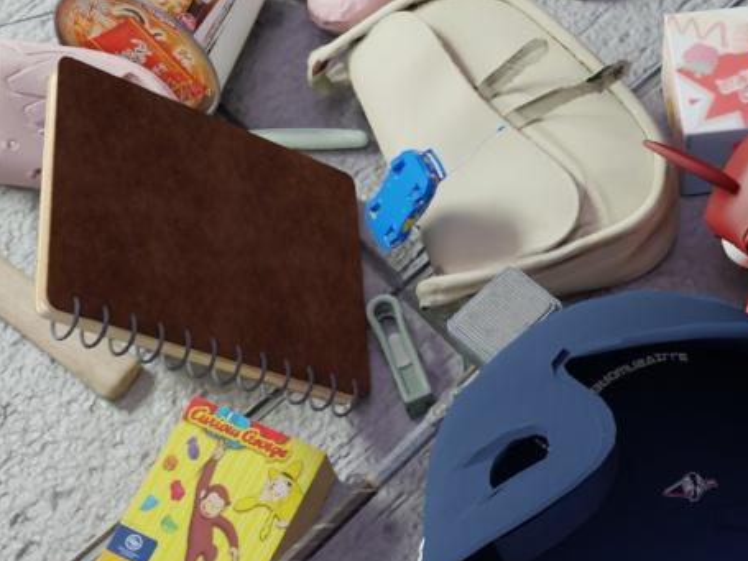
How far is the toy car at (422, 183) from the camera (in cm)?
90.9
